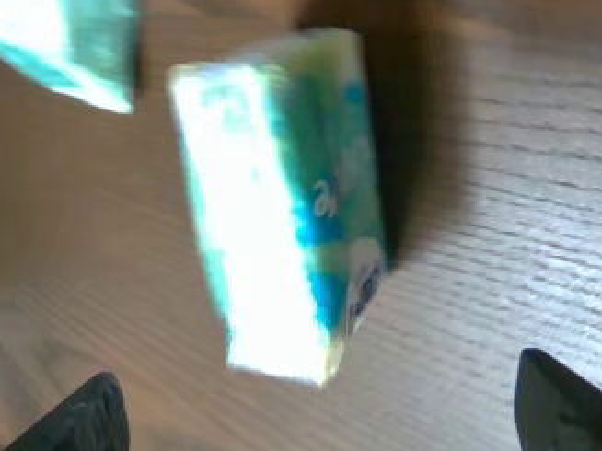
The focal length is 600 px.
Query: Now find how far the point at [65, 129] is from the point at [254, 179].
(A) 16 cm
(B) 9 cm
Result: A
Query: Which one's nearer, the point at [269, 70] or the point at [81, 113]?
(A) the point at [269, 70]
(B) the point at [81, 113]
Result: A
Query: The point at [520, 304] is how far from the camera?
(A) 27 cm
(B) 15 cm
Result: B
